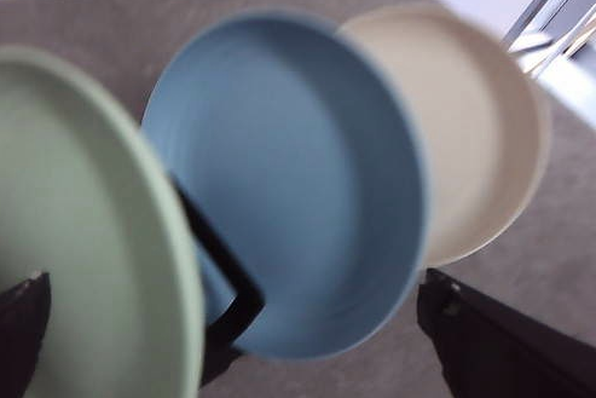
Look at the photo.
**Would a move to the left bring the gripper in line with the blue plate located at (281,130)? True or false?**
false

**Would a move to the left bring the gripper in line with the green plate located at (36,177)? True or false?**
true

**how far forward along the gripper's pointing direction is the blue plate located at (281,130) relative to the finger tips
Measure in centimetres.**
~20.1cm

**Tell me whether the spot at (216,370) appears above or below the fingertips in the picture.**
below

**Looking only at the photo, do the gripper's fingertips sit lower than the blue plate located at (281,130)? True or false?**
true

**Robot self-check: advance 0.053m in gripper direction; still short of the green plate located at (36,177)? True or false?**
true

